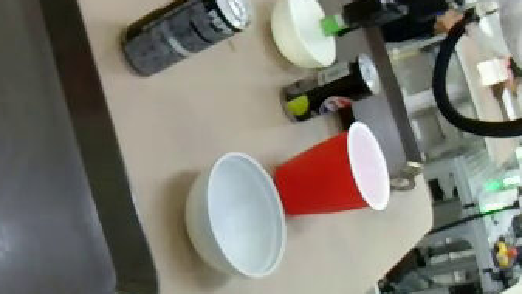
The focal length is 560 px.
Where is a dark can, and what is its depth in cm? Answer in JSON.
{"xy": [211, 13], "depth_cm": 41.6}
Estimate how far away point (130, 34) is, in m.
0.477
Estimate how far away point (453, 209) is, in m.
2.721
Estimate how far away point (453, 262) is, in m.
2.850
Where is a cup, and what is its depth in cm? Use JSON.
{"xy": [343, 175], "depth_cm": 54.3}
